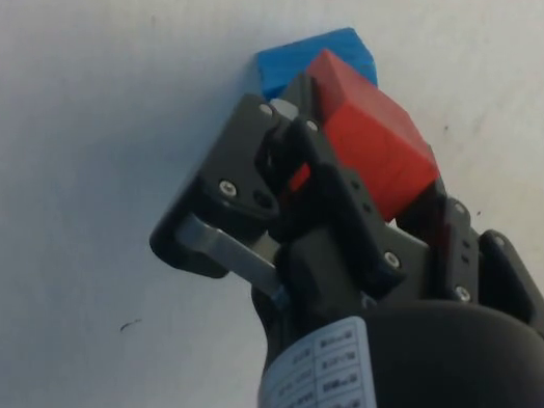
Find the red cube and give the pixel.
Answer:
(374, 146)

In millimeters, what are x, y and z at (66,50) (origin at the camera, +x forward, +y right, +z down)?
(302, -96, -72)

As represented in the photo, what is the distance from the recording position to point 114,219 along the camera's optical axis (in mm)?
352

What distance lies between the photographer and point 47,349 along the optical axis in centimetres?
39.6

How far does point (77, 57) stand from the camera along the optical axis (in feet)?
0.998

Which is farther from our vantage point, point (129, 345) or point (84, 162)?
point (129, 345)

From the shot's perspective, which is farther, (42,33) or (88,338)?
(88,338)

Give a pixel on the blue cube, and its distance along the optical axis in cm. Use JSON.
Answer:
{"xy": [298, 60], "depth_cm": 28.7}

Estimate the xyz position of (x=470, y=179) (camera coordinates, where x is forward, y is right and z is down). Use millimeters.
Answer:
(358, 113, -14)

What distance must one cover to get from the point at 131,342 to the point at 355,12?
239 mm

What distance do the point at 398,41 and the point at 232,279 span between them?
6.56 inches

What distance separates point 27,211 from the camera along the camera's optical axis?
0.344 metres

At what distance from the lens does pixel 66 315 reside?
0.383m

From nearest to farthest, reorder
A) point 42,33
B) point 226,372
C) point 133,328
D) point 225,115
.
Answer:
point 42,33
point 225,115
point 133,328
point 226,372

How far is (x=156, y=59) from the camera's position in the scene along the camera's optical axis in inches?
12.13

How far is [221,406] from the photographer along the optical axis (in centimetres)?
43.6

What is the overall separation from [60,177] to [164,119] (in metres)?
0.064

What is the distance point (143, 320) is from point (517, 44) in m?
0.263

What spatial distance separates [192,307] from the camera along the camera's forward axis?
0.389 meters
